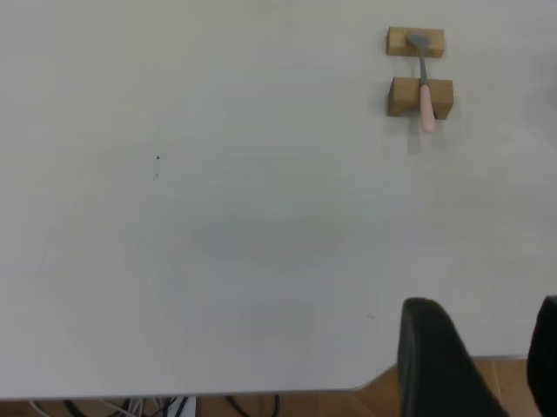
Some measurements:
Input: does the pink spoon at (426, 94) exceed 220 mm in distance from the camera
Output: Yes.
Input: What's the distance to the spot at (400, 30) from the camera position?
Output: Somewhere near 60.2 cm.
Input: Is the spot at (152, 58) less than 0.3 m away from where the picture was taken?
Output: No.
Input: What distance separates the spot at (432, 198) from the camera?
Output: About 52.5 cm from the camera.
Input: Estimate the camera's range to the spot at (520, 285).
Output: Close to 48.8 cm.
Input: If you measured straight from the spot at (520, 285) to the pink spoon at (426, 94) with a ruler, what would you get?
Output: Straight line: 20.4 cm.
